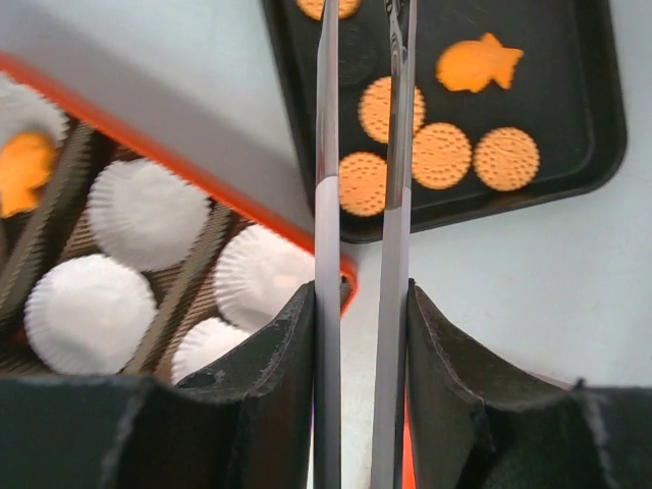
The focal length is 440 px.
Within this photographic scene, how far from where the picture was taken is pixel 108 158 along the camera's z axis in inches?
13.24

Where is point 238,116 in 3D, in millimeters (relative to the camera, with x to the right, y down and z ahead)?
(-65, -97, 341)

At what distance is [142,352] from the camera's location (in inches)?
12.91

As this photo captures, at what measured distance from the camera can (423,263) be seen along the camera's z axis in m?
0.347

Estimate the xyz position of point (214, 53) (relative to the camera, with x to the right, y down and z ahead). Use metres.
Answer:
(-0.082, -0.143, 0.336)

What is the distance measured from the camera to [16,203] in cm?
33.9

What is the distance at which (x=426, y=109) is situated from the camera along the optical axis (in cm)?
33.0

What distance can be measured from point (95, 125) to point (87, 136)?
0.070 feet

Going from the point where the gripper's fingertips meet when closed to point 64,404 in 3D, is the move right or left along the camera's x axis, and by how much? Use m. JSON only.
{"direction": "left", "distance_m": 0.032}

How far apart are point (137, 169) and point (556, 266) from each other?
0.336m

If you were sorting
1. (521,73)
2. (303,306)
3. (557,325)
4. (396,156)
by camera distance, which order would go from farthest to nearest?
(557,325) > (521,73) > (396,156) > (303,306)

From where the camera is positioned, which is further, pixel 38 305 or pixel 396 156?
pixel 38 305

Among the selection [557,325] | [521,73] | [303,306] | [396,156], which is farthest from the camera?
[557,325]

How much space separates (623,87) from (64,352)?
0.484 metres

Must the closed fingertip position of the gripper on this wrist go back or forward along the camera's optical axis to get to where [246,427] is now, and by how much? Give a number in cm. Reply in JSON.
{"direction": "back", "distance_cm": 10.3}

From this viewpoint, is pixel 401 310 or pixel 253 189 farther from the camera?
pixel 253 189

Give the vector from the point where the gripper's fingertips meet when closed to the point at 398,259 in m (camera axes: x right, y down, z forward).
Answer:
(0.010, -0.013, -0.019)

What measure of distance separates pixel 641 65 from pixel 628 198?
0.336 ft

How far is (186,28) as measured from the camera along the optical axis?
0.335 m

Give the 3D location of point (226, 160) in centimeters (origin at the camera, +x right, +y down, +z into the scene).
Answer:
(-7.5, -6.5, 34.6)

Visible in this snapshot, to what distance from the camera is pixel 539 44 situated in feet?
1.047

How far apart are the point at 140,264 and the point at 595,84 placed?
371 mm

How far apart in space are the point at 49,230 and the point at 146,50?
149 millimetres

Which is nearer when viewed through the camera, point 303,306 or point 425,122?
point 303,306

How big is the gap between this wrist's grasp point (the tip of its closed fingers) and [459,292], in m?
0.223

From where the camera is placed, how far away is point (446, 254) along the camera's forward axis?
345 mm

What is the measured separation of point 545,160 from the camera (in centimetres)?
33.0
